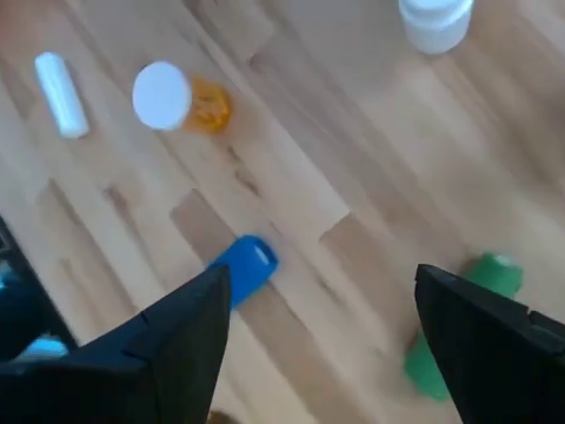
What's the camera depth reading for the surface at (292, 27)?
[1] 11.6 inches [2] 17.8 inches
1
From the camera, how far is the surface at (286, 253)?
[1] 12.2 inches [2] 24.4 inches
1
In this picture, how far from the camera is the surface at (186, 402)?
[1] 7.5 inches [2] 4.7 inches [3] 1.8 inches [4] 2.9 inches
4
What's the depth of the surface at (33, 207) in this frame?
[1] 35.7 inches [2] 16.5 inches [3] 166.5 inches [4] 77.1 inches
2
